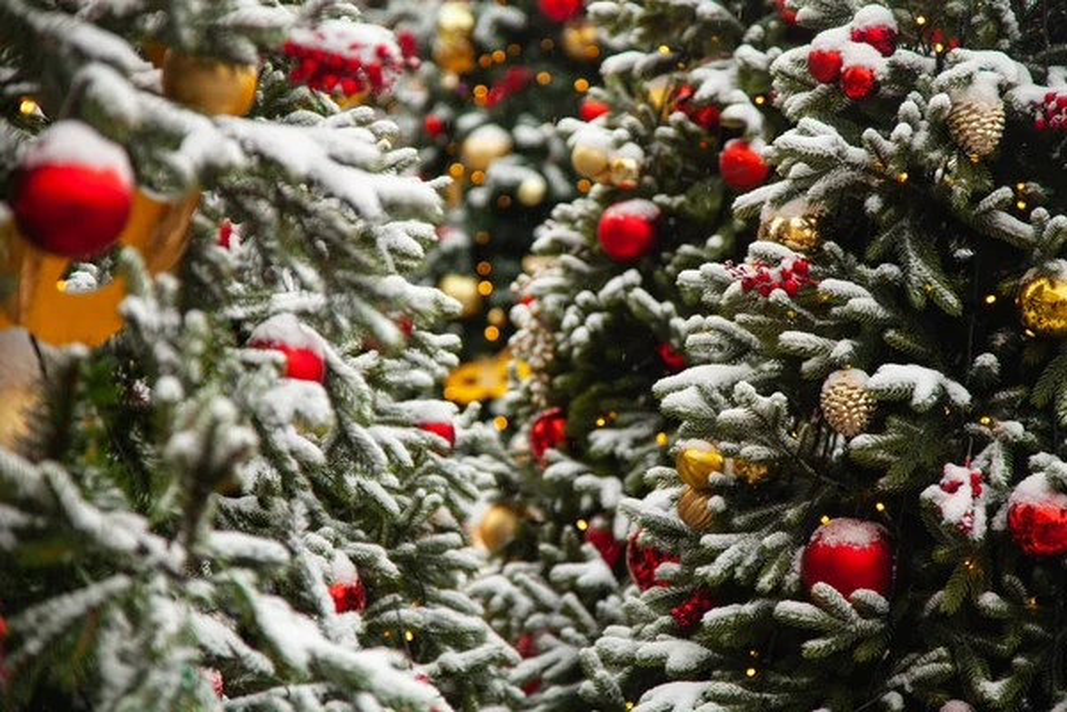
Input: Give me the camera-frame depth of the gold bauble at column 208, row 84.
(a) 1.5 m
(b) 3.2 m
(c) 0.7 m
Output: a
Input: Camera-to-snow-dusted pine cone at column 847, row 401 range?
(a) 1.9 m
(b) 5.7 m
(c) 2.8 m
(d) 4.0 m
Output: a
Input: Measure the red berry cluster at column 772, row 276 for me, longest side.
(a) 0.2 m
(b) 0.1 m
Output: b
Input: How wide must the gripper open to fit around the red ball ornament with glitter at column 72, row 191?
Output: 0.1 m
